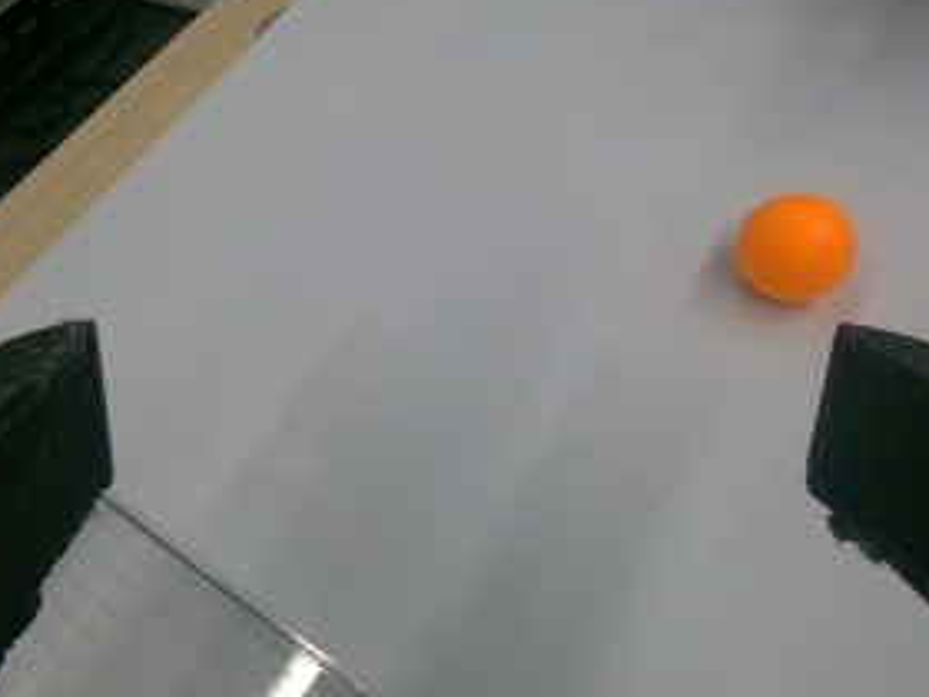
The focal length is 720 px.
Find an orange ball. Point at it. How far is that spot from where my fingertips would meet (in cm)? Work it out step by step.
Where the fingertips would meet: at (456, 346), depth: about 11.4 cm
Orange ball: at (797, 243), depth: about 25.3 cm
Forward = object depth - fingertip depth = 25.3 - 11.4 = 13.9 cm
Right of the fingertips: about 13.3 cm
Down from the fingertips: about -2.7 cm
Total distance = sqrt(forward^2 + right^2 + down^2) = sqrt(13.9^2 + 13.3^2 + (-2.7)^2) = 19.4 cm
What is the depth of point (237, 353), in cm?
32.5
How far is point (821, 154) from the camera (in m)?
0.317
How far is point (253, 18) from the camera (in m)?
0.514
